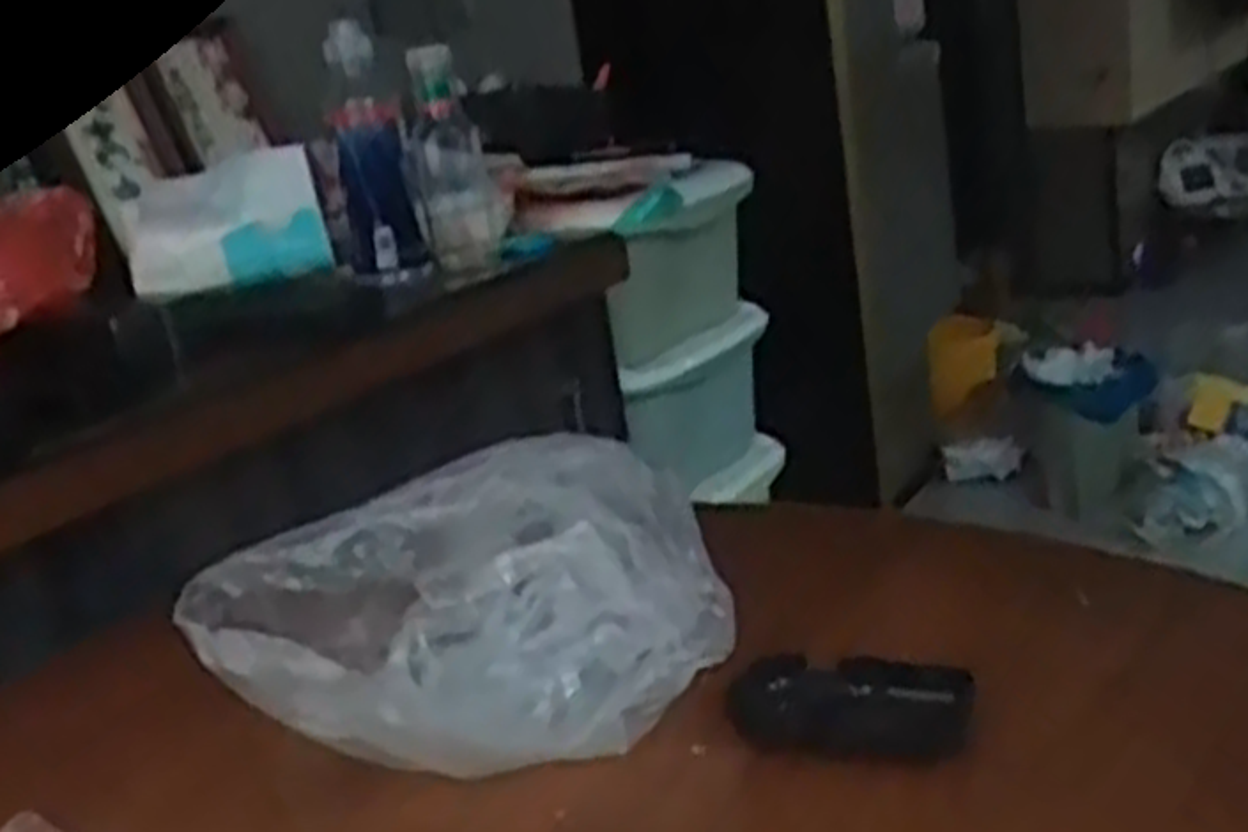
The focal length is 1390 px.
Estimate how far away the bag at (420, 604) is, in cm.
63.4
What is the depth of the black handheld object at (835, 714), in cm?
63.9
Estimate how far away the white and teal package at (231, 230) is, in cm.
114.0
